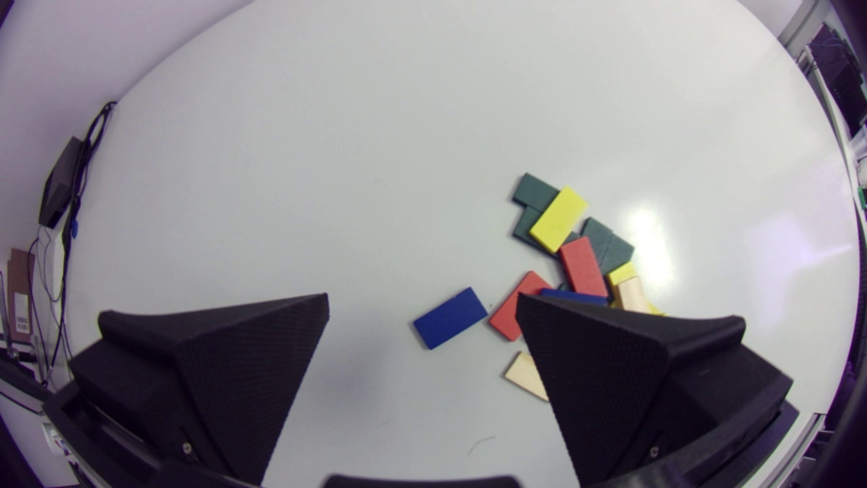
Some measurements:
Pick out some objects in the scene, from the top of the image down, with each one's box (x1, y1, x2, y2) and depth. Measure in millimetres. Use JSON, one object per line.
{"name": "dark green block", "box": [513, 173, 559, 212], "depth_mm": 193}
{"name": "yellow block", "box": [529, 186, 589, 253], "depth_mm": 180}
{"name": "dark green block", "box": [513, 206, 580, 258], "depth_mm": 190}
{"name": "dark green block", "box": [580, 218, 614, 266], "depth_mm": 179}
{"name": "dark green block", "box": [600, 235, 634, 275], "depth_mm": 175}
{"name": "red block", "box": [559, 237, 608, 298], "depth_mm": 171}
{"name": "yellow block", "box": [608, 262, 637, 288], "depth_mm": 165}
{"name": "red block", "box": [489, 270, 551, 341], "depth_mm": 176}
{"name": "yellow block", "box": [615, 277, 650, 313], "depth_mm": 158}
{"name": "blue block", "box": [413, 287, 488, 349], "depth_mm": 181}
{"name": "yellow block", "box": [505, 351, 549, 401], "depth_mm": 166}

